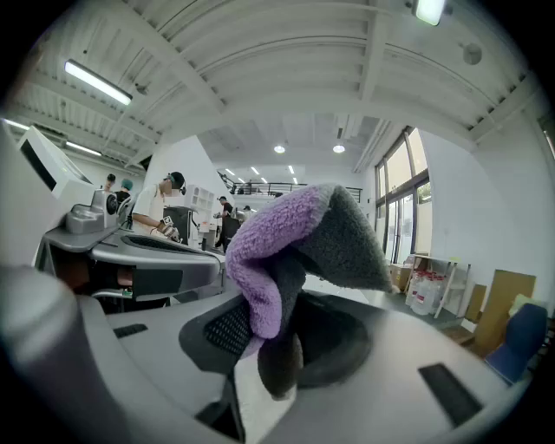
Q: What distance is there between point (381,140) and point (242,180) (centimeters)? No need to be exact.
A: 652 centimeters.
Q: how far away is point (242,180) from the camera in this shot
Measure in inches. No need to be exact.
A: 267 inches.
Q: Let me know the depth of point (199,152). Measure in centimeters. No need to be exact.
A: 346 centimeters.
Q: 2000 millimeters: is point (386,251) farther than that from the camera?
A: Yep.
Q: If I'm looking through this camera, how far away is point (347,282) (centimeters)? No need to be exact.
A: 8 centimeters.
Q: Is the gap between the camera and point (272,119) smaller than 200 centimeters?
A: Nope.
